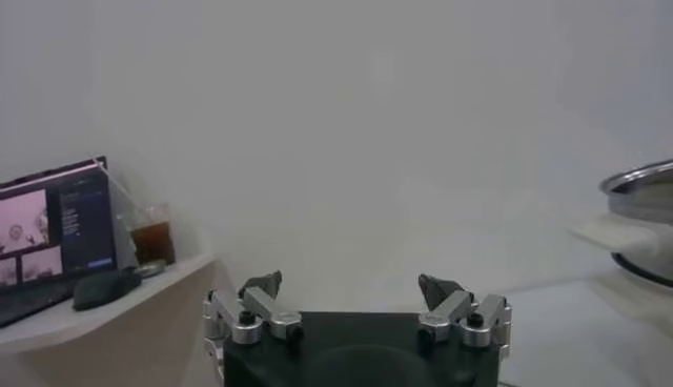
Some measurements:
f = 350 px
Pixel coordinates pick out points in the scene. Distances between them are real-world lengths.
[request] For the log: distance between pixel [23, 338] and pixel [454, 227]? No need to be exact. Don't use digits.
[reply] Sixty-six centimetres
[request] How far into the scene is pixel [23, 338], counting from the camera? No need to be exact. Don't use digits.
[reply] Forty-one centimetres
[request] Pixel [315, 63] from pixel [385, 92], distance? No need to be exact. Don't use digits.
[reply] Fifteen centimetres
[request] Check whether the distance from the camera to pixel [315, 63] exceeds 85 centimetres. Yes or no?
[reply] No
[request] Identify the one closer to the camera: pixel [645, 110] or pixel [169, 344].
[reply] Pixel [645, 110]
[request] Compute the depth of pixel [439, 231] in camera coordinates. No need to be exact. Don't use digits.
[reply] Sixty-eight centimetres
